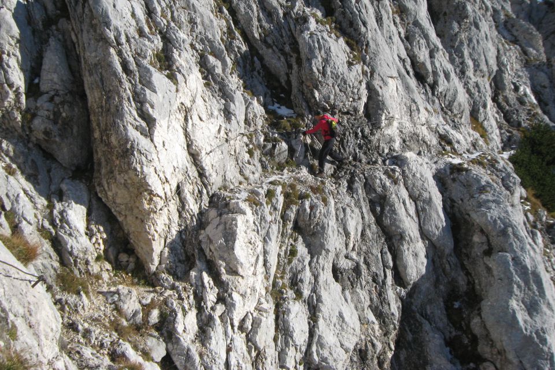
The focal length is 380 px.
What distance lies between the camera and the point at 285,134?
650 inches

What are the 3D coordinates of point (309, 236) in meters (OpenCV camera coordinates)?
(1.21, 1.94, 14.34)

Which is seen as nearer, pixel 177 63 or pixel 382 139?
pixel 177 63

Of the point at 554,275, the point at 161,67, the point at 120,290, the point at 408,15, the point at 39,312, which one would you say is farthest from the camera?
the point at 408,15

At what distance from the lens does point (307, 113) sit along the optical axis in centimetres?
1714

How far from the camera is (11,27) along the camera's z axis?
1211cm

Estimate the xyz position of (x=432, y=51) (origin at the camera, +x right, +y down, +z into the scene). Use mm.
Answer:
(9286, -8002, 22734)

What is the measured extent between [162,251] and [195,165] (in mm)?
3178

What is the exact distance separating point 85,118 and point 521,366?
17714 mm

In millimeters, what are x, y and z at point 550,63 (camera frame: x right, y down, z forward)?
(21982, -9793, 30469)

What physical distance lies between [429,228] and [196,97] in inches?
442

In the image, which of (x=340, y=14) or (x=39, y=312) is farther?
(x=340, y=14)

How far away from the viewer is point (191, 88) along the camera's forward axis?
1389 cm

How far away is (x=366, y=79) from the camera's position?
18125 millimetres

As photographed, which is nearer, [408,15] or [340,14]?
[340,14]

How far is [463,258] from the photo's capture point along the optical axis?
16.4 m

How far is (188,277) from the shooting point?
11906 mm

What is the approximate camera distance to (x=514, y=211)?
1677 centimetres

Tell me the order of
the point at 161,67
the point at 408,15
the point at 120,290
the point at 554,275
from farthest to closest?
the point at 408,15 > the point at 554,275 > the point at 161,67 > the point at 120,290

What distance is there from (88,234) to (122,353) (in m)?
3.85

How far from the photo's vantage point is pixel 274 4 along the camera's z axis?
18031mm

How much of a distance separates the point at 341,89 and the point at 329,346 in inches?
428

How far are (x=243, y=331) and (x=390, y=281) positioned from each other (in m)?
6.65
